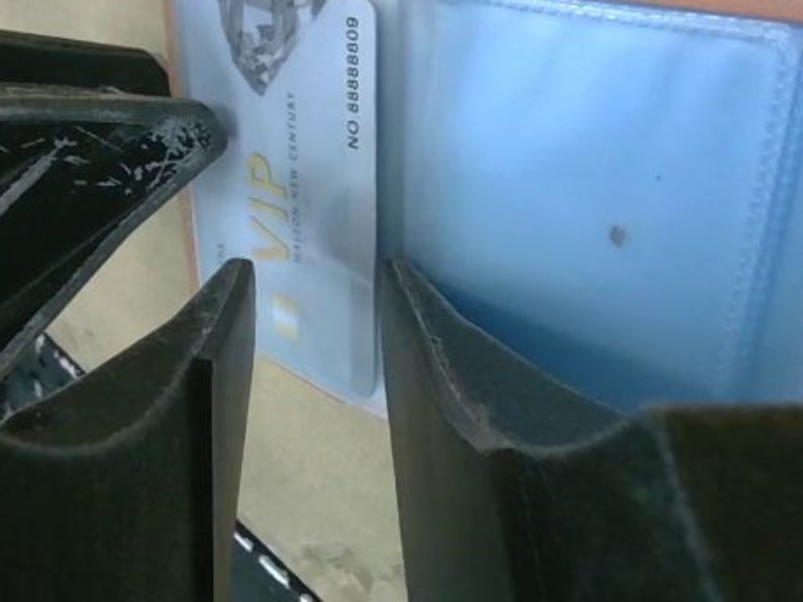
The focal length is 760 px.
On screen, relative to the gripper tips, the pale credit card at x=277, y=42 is higher.
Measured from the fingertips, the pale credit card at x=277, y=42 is 0.046 m away.
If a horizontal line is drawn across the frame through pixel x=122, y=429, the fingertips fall above it.
